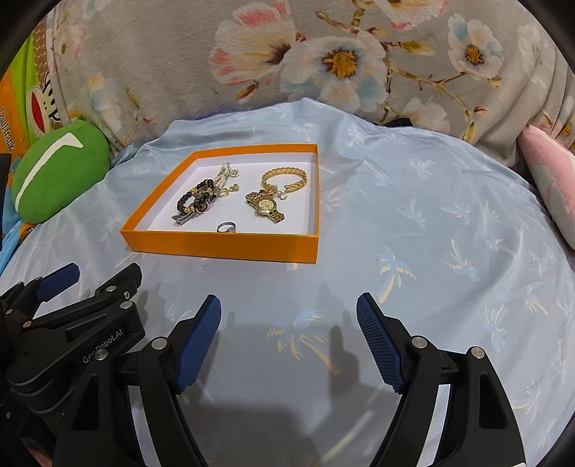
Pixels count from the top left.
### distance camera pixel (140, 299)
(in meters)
0.161 m

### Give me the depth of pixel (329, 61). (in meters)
0.313 m

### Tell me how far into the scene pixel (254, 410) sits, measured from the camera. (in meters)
0.102 m

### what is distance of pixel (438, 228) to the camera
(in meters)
0.215 m

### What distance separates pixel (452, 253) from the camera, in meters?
0.187 m

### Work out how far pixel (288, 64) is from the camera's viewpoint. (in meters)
0.331 m

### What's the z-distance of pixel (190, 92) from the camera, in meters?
0.375 m

